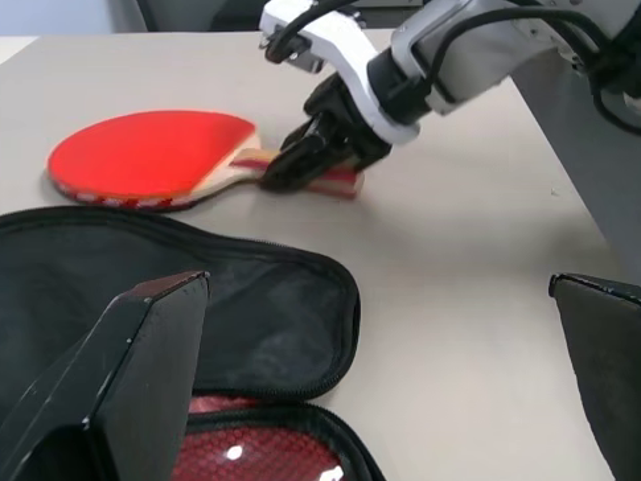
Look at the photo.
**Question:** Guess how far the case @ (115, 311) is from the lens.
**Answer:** Approximately 7.5 centimeters

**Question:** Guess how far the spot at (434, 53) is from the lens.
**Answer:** Approximately 29.2 centimeters

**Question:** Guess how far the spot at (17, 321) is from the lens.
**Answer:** Approximately 28.6 centimeters

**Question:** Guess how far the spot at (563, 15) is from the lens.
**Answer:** Approximately 25.3 centimeters

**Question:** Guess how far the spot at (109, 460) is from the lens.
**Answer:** Approximately 6.1 centimeters

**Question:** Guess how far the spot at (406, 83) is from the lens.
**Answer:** Approximately 30.8 centimeters

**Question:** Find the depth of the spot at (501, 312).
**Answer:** Approximately 29.5 centimeters

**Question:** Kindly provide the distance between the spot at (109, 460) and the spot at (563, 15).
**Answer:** Approximately 27.8 centimeters

